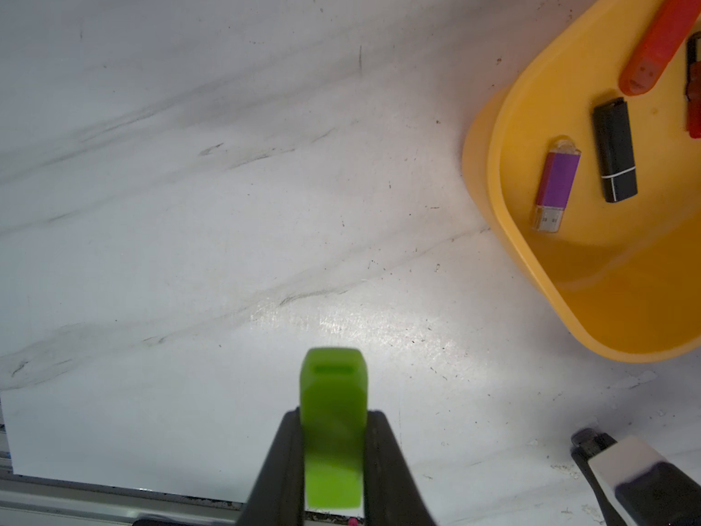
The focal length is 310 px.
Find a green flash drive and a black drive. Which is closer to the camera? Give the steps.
Green flash drive: pixel (332, 383), depth ≈ 8.1 cm
Black drive: pixel (615, 151), depth ≈ 18.5 cm
Depths: 8.1 < 18.5
Closer to the camera: green flash drive
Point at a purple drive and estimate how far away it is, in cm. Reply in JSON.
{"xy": [557, 183], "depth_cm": 19.0}
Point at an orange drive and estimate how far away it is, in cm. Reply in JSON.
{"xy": [662, 36], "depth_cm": 17.0}
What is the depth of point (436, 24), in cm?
17.8
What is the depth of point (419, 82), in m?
0.186
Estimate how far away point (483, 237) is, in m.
0.211
